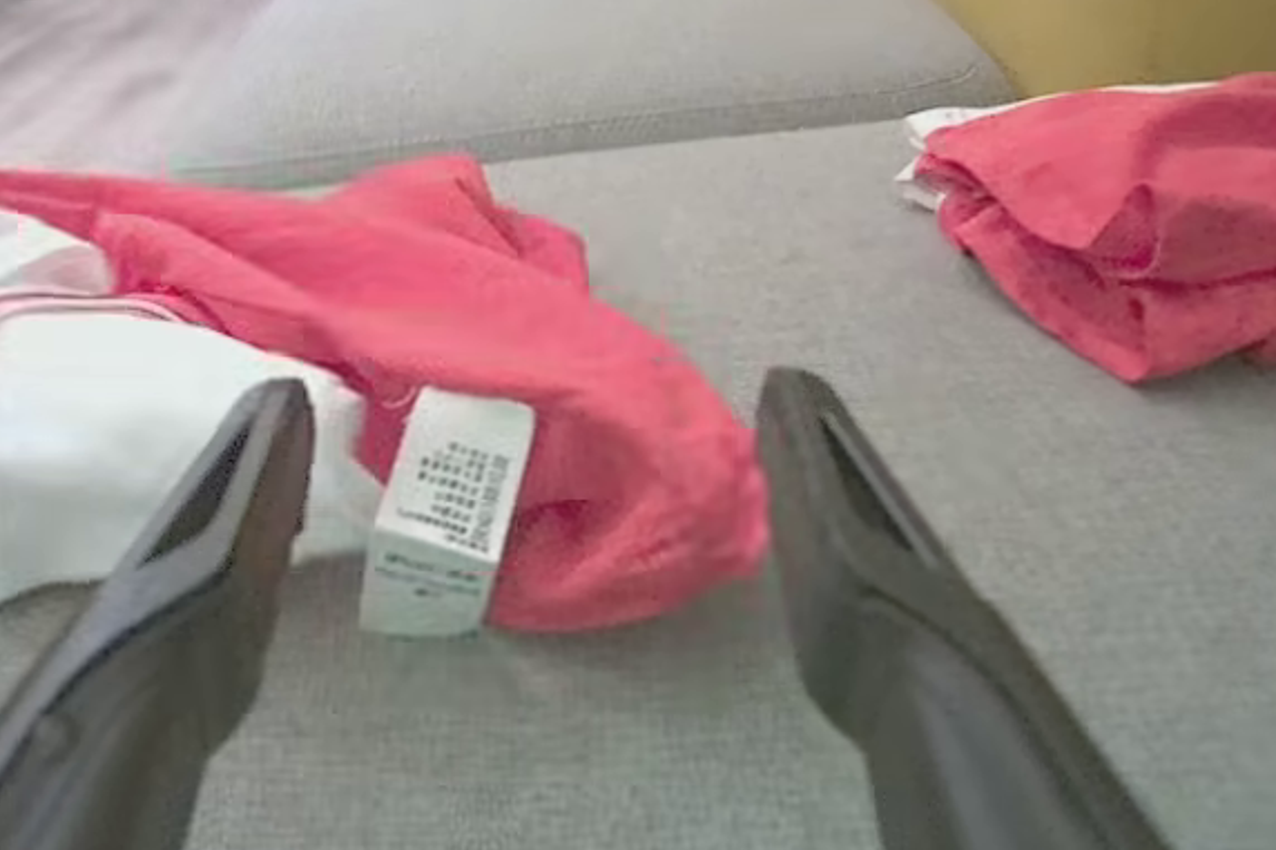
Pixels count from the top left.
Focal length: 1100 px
Quick question, how long is the white care label? [metres] Use a full sentence.

From one end to the other, the white care label is roughly 0.052 m.

Please work out how wide the white care label is. [metres] Use a full sentence.

The estimated width of the white care label is 0.025 m.

